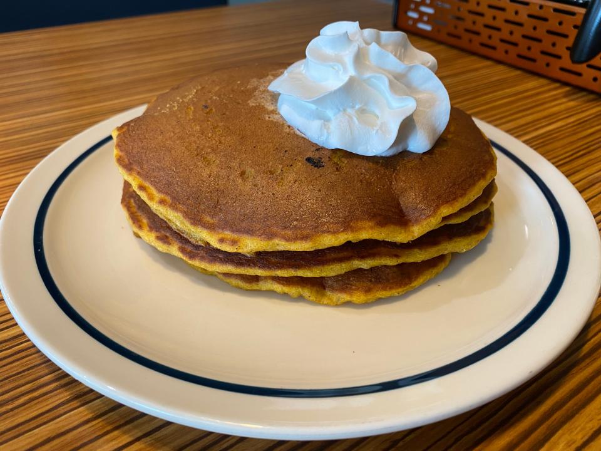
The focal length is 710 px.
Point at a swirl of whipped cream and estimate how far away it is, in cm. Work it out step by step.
Location: (364, 92)
Endpoints: (278, 77), (449, 108)
Apparent size = √((449 − 278)² + (108 − 77)²) = 174 px
Physical size ≈ 6.8 cm
Depth = focal length × physical size / apparent size = 710 × 6.8 / 174 = 27.7 cm
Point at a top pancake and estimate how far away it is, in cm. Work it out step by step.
Location: (285, 174)
Endpoints: (116, 149), (476, 196)
Apparent size = √((476 − 116)² + (196 − 149)²) = 363 px
Physical size ≈ 13.4 cm
Depth = focal length × physical size / apparent size = 710 × 13.4 / 363 = 26.2 cm
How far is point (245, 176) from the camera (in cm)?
26.0
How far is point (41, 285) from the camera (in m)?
0.245
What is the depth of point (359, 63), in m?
0.280
